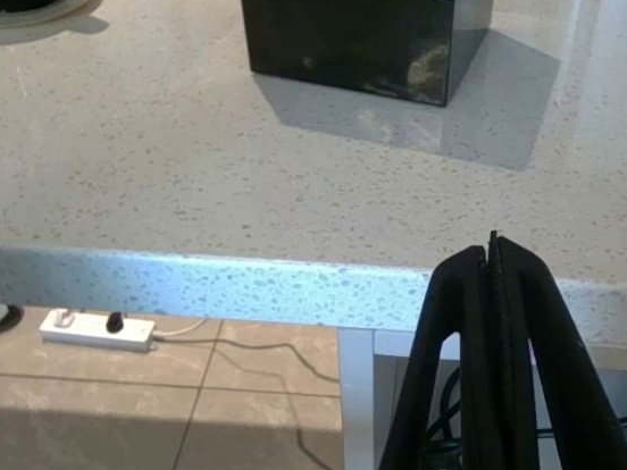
Tell me the distance between the camera and the point at (249, 87). (Unit: m) Answer: 0.446 m
What's the camera depth reading for the point at (621, 136) (m)? Answer: 0.388 m
does the camera sit more than 0.6 m from the point at (22, 329) Answer: Yes
Distance, the point at (22, 329) to the point at (621, 136) (m)? Answer: 1.201 m
